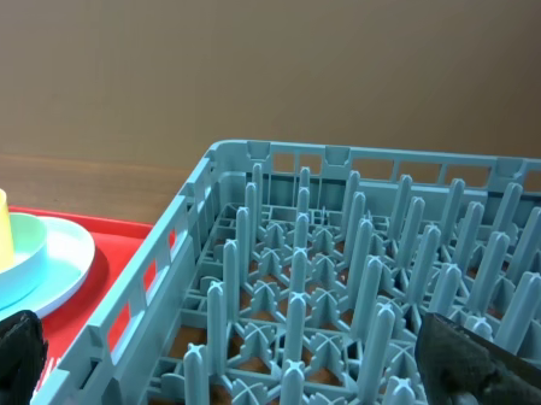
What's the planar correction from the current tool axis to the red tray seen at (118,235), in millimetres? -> Left 135 mm, then down 177 mm.
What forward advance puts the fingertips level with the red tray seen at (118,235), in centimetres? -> About 33.0 cm.
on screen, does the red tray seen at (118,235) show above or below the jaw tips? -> Above.
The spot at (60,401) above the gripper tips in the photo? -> No.
